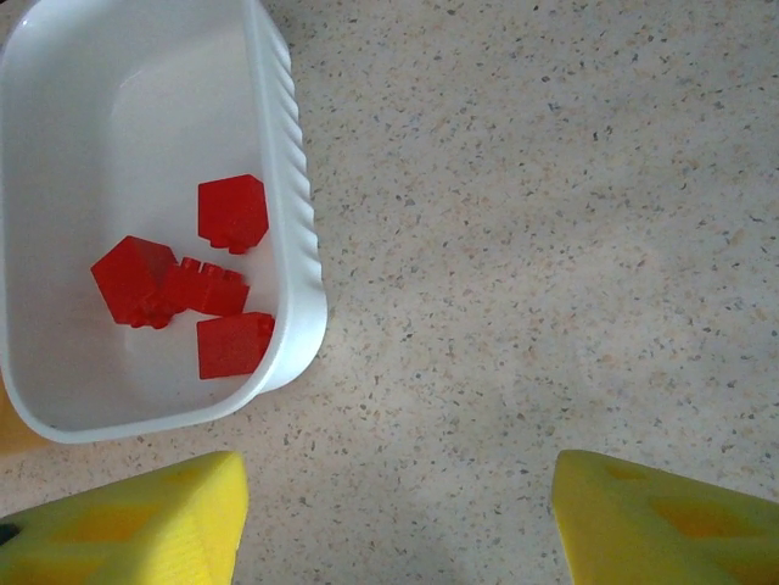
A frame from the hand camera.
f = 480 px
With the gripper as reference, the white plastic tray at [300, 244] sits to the left.
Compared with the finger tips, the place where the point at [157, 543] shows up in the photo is lower.
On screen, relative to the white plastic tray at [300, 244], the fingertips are lower.
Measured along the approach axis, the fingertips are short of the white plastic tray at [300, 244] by 13.9 cm.
